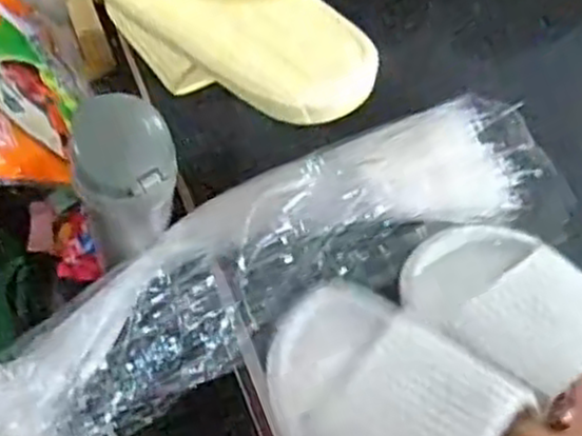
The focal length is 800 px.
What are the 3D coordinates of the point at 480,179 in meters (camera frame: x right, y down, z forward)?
(0.129, -0.025, 0.559)

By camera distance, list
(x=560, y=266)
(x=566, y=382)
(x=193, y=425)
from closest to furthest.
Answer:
(x=566, y=382) → (x=560, y=266) → (x=193, y=425)

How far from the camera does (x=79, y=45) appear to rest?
0.715 meters

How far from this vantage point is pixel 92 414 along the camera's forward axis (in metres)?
0.544

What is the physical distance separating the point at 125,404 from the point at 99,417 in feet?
0.066

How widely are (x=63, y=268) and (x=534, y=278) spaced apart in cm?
37.7

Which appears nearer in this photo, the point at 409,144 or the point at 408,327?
the point at 408,327

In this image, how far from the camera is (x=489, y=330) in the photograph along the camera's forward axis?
508 mm

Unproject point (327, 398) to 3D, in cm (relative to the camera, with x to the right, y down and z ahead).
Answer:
(2.2, 10.9, 47.7)

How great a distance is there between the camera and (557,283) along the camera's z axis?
0.524 meters

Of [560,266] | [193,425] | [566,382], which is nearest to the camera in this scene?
[566,382]

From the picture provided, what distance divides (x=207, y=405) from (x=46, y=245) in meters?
0.213

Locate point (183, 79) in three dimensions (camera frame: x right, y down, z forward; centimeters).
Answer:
(-7.8, -10.0, 58.8)

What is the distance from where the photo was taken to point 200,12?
56.3 cm

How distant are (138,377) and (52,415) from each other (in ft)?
0.210

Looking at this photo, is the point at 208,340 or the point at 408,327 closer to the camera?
the point at 408,327

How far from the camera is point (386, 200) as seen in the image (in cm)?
55.3

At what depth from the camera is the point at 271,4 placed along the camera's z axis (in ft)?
1.847

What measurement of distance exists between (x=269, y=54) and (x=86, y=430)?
28.4 cm

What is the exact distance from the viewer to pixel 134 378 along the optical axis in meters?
0.551

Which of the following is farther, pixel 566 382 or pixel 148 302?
pixel 148 302

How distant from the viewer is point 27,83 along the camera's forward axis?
57.7 cm

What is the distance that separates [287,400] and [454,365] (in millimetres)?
102
